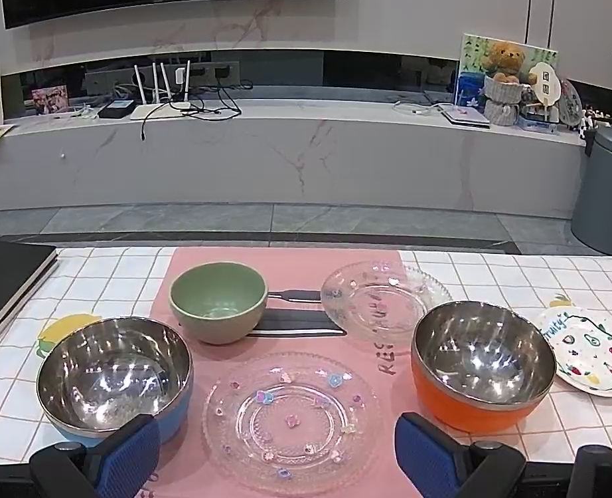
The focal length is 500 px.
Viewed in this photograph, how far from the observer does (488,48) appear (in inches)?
63.69

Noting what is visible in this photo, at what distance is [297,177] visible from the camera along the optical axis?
163.5 cm

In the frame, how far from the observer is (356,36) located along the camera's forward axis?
1644 millimetres

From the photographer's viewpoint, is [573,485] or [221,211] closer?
[573,485]

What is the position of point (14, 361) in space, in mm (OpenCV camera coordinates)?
(-306, 112, 446)

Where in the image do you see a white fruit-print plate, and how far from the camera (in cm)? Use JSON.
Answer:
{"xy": [593, 350], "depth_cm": 48.4}

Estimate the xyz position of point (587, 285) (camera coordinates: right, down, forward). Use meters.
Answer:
(0.391, 0.040, 0.607)

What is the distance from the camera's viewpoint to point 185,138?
1556mm

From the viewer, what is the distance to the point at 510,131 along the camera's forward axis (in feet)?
5.200

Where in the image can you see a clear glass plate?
(291, 423)

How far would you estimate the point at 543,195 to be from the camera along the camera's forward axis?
5.431 ft

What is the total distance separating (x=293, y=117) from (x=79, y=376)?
129.6 centimetres

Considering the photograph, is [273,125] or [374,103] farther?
[374,103]

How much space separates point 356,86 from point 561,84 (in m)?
0.808

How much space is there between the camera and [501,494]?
7.7 cm

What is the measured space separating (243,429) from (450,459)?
1.055 ft

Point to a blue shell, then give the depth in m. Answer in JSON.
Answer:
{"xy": [115, 382], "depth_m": 0.384}

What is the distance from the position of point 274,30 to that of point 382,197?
69.9 centimetres

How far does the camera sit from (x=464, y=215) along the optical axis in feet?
5.499

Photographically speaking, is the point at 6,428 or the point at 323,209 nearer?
the point at 6,428

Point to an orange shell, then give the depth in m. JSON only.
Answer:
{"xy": [482, 364], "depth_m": 0.420}

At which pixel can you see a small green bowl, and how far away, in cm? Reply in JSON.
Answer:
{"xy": [218, 300], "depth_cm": 51.5}
